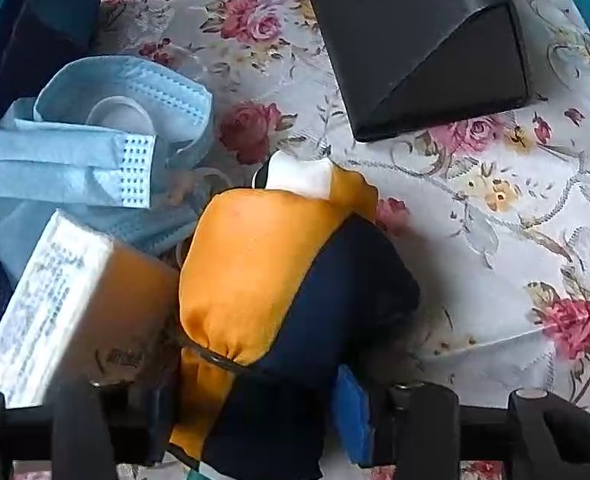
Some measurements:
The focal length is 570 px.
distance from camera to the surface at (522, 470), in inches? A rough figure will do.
3 in
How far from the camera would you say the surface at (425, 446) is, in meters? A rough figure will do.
0.08 m
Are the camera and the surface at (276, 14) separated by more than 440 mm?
nope
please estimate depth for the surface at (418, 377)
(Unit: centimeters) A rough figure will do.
16 cm
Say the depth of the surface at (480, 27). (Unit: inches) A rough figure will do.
5 in
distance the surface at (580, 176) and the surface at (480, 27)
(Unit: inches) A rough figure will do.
3 in
